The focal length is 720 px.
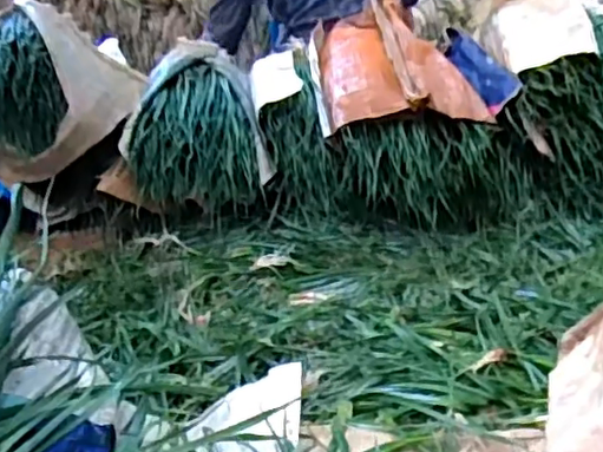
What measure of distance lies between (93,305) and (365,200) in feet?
2.088

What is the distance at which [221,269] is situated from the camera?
1.400 metres

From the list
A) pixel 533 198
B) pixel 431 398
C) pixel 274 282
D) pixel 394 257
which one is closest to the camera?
pixel 431 398

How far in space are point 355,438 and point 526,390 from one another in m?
0.333

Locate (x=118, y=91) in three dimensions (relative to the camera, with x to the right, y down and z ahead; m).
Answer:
(-0.456, -0.334, 1.807)

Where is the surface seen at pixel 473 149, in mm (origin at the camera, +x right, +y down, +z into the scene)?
(386, -171, 1624)

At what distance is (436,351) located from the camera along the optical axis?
1.107 metres

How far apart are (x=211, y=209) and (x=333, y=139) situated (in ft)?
1.069

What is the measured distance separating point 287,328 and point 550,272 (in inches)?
26.41

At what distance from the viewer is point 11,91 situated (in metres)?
1.722

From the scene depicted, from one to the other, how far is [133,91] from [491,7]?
1007 millimetres

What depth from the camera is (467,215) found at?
1677mm

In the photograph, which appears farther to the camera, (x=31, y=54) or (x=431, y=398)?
(x=31, y=54)

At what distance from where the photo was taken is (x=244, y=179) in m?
1.673

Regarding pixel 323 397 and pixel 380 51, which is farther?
pixel 380 51

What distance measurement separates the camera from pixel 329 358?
1123 millimetres

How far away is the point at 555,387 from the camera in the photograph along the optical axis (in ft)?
2.804

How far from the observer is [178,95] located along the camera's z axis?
177.9 cm

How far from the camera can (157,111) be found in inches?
68.08

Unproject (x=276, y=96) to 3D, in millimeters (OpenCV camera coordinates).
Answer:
(-58, -302, 1698)

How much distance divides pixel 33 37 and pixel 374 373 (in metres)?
1.264

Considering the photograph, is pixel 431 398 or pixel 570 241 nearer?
pixel 431 398

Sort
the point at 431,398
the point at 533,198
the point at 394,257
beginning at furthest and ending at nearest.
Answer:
the point at 533,198
the point at 394,257
the point at 431,398
